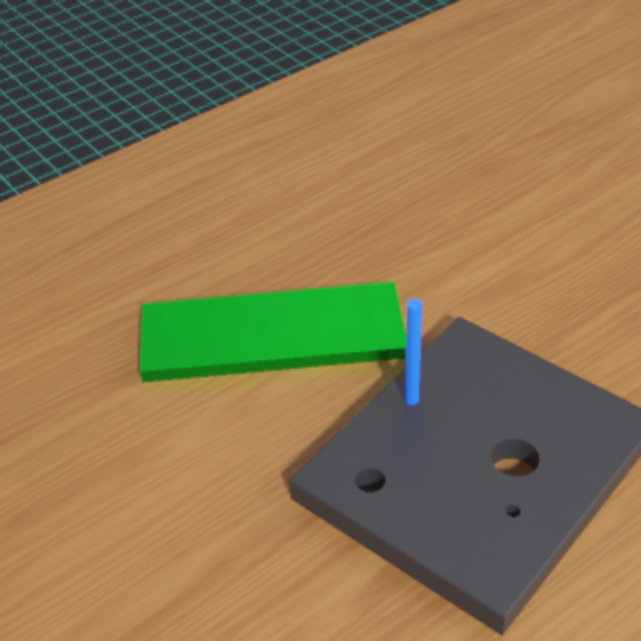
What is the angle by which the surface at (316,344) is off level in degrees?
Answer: 0 degrees
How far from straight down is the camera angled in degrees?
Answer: 46 degrees
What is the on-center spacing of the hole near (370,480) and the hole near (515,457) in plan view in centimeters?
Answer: 4.5 cm
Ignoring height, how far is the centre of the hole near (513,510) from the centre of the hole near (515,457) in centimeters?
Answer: 2.0 cm
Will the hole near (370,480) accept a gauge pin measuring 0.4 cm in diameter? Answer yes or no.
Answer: Yes
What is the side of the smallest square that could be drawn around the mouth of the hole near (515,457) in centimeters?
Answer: 1.5 cm
